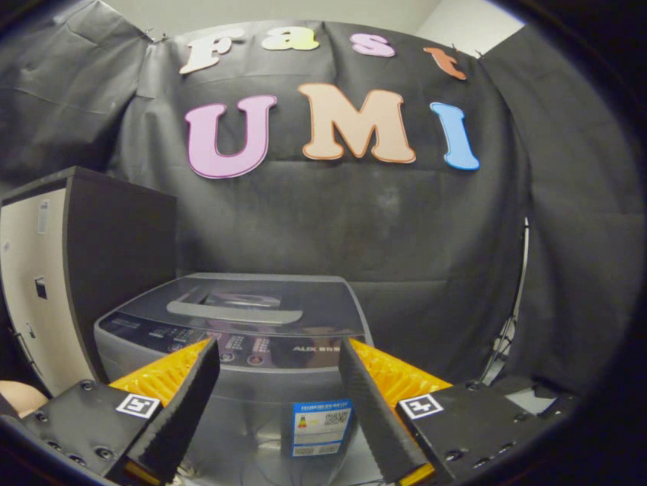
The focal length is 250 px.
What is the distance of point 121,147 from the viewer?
1.802ft

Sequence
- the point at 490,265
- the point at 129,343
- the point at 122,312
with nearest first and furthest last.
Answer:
the point at 129,343 → the point at 122,312 → the point at 490,265

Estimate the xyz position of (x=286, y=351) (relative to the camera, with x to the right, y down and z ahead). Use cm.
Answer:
(-3.4, 12.7, 23.1)

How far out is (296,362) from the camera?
0.21 meters

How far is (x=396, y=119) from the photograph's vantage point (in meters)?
0.65

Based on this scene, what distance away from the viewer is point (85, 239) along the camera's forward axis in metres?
0.21

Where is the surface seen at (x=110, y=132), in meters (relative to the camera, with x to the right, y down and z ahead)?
(-0.667, -0.427, 0.504)

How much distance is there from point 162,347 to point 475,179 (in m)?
0.90

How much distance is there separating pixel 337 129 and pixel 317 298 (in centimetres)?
52.7

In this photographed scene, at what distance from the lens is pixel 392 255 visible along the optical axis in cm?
65.7

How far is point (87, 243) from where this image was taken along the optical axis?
216mm

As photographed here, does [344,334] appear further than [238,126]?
No

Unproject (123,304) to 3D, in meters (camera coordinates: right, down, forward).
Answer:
(-0.305, 0.110, 0.285)

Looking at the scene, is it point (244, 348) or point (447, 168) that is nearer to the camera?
point (244, 348)

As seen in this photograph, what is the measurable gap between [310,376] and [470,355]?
0.82 metres

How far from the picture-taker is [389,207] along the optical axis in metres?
0.66

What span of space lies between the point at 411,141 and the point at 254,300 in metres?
0.66

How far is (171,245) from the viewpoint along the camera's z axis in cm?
47.1

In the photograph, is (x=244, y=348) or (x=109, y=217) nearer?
(x=244, y=348)

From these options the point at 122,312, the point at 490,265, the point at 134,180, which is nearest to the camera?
the point at 122,312

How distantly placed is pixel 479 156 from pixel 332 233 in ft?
2.00

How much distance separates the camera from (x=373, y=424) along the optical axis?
2.87 inches

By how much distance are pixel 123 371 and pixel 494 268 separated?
37.72 inches
